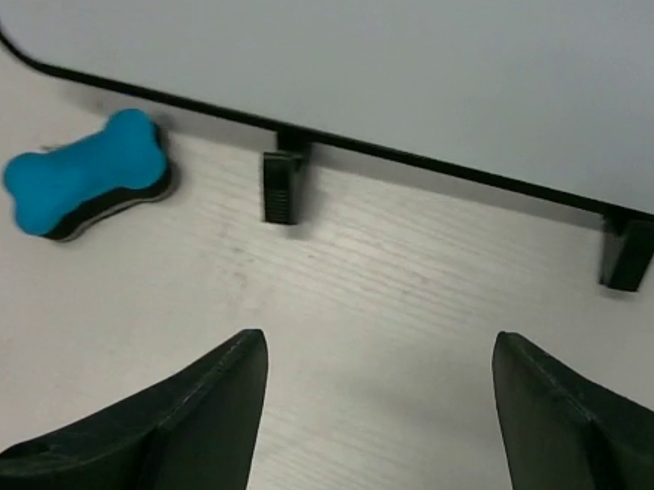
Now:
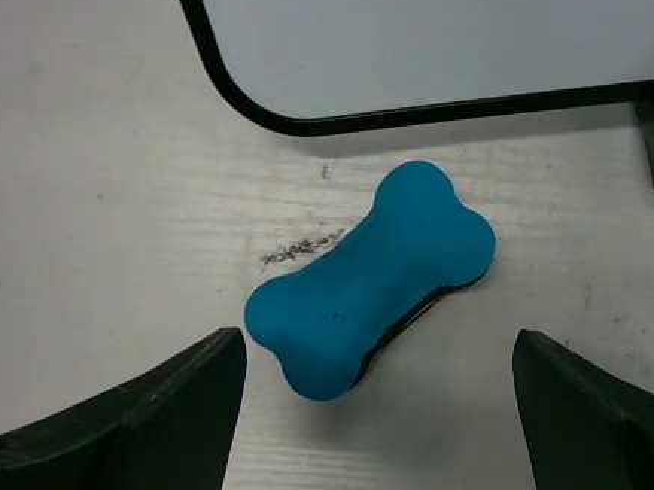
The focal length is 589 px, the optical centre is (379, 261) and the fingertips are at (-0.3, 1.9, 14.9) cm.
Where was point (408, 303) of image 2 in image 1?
[100, 189]
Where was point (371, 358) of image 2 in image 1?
[78, 223]
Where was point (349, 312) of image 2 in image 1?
[65, 185]
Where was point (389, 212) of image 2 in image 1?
[109, 134]
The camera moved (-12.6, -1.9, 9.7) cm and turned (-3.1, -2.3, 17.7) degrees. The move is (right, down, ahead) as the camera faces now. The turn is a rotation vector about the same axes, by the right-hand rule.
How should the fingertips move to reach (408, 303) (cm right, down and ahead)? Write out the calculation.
In image 1: (100, 189)
Lens distortion: small
Corrected for the turn = (100, 189) rotated by (3.1, 2.3, -17.7) degrees = (114, 242)
Shift in x = 114 - 408 = -294 px
Pixels from centre = 114 - 379 = -265 px
Depth = (focal length × move right - pixels from centre × move ahead) / shift = (589 × (-12.6) - (-265) × 9.7) / (-294) = (-7421.4 - (-2570.5)) / (-294) = -4850.9 / (-294) = 16.5 cm
Right of the camera = (x - centre x) × depth / focal length = (408 - 379) × 16.5 / 589 = 0.8 cm
Down from the camera = (y - centre y) × depth / focal length = (303 - 261) × 16.5 / 589 = 1.2 cm
From the fingertips = (right, down, depth) - fingertips = (0.8, 1.2, 16.5) - (-0.3, 1.9, 14.9) = (1.1, -0.7, 1.6) cm
Between the fingers? no
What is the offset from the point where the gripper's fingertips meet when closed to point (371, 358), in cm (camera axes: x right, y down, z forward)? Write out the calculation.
In image 1: (78, 223)
Lens distortion: small
Corrected for the turn = (78, 223) rotated by (3.1, 2.3, -17.7) degrees = (105, 281)
Shift in x = 105 - 371 = -266 px
Pixels from centre = 105 - 379 = -274 px
Depth = (focal length × move right - pixels from centre × move ahead) / shift = (589 × (-12.6) - (-274) × 9.7) / (-266) = (-7421.4 - (-2657.8)) / (-266) = -4763.6 / (-266) = 17.9 cm
Right of the camera = (x - centre x) × depth / focal length = (371 - 379) × 17.9 / 589 = -0.2 cm
Down from the camera = (y - centre y) × depth / focal length = (358 - 261) × 17.9 / 589 = 2.9 cm
From the fingertips = (right, down, depth) - fingertips = (-0.2, 2.9, 17.9) - (-0.3, 1.9, 14.9) = (0.1, 1.0, 3.0) cm
Between the fingers? no
